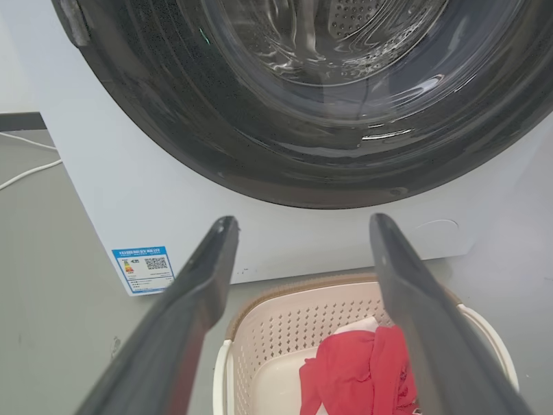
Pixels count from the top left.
[request] Between the surface at (x=68, y=124) and the surface at (x=315, y=248), how far is it? Reply in plain English.
[reply] ~0.362 meters
[request] is the surface at (x=51, y=228) closer than 1 meter to the camera
True or false?
[reply] true
[request] From the camera, how far is the surface at (x=329, y=106)? Reply in plain English.
[reply] 0.381 meters.
[request] Estimate the camera's range to the surface at (x=536, y=313). Reply in plain English.
[reply] Around 0.558 meters.
[request] Which object has the greater depth, the surface at (x=315, y=248) or the surface at (x=292, y=65)? Reply in plain English.
[reply] The surface at (x=315, y=248) is further.
